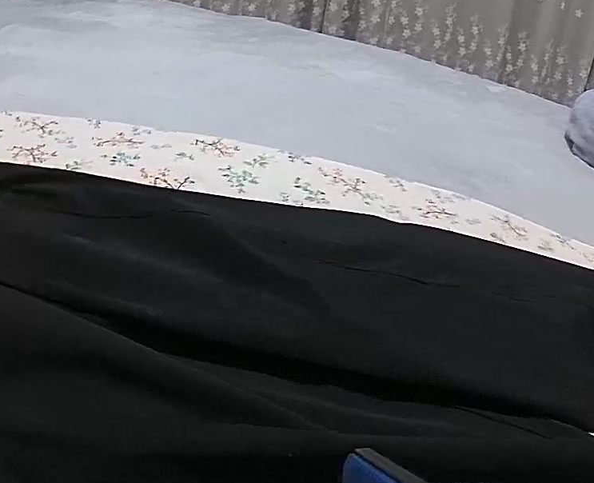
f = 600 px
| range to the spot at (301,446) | 29.6 centimetres. |
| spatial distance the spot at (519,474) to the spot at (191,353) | 20.9 centimetres. |
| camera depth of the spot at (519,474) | 31.0 centimetres. |
